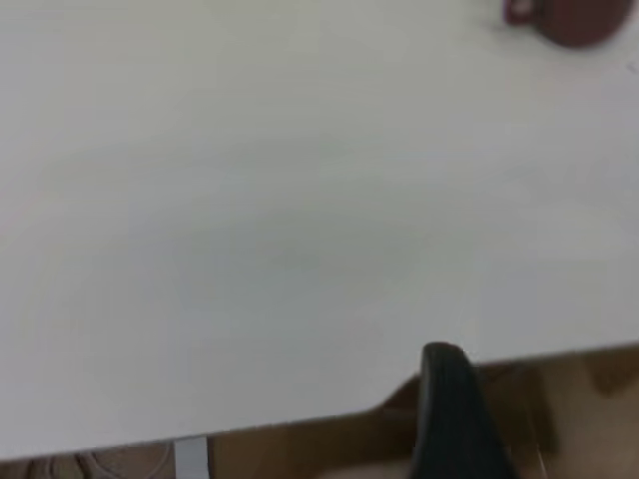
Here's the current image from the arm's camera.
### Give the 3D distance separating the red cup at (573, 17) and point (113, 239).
45 cm.

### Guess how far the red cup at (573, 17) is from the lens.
56 cm.

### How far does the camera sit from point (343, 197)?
52 cm.

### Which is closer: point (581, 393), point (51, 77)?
Point (51, 77).

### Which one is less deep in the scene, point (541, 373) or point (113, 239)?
Point (113, 239).

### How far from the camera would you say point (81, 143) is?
54 cm.

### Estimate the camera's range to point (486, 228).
51 cm.

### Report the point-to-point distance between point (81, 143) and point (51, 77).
8 cm.

